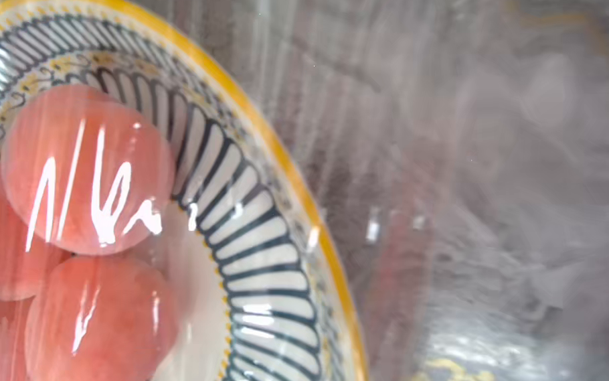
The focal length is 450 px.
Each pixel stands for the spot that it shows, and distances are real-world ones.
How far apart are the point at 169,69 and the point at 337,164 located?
0.06 m

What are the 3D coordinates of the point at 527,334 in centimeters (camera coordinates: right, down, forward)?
(5.7, 3.4, 12.4)

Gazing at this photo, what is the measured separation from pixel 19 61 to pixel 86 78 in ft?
0.08

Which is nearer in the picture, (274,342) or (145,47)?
(145,47)

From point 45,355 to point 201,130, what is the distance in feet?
0.27

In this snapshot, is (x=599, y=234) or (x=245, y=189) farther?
(x=245, y=189)

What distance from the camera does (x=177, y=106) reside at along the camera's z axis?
0.460 feet

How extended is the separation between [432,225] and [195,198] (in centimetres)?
7.5

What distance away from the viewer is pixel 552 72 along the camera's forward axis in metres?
0.11

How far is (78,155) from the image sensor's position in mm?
120

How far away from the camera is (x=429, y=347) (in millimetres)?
135

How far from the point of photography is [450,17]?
0.12 meters

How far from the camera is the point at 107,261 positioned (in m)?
0.14

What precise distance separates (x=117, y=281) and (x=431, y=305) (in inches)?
3.73

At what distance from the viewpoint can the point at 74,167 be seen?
11.9 cm

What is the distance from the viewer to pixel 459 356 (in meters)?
0.13

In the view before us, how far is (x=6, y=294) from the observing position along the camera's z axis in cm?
14.0

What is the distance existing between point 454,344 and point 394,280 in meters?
0.02

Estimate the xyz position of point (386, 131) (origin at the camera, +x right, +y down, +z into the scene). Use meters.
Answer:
(0.022, -0.016, 0.128)

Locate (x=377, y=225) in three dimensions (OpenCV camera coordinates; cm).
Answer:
(2.0, 0.9, 13.4)
